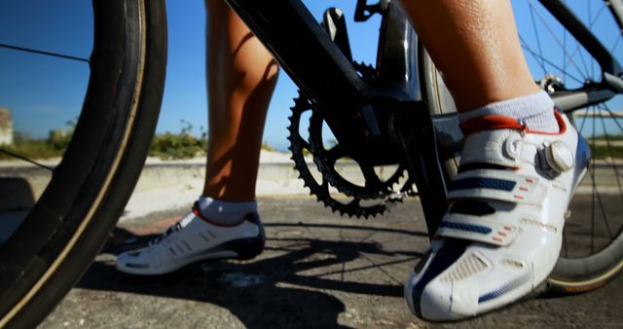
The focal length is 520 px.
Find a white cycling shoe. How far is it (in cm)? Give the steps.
Pixel: (498, 220)
Edge pixels: (442, 319), (559, 113)
Span in pixels = sqrt((559 - 442)^2 + (319 - 113)^2) = 237 px
Physical span ≈ 21.5 cm
Depth = focal length * physical span / span in pixels = 520 * 21.5 / 237 = 47.2 cm
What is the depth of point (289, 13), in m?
0.556
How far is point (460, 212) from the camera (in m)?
0.480
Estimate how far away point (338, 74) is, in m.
0.580
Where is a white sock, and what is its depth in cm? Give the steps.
Pixel: (522, 111)
Edge pixels: (460, 113), (553, 112)
Span in pixels = sqrt((553 - 460)^2 + (113 - 112)^2) = 93 px
Physical span ≈ 8.7 cm
Depth = focal length * physical span / span in pixels = 520 * 8.7 / 93 = 48.6 cm
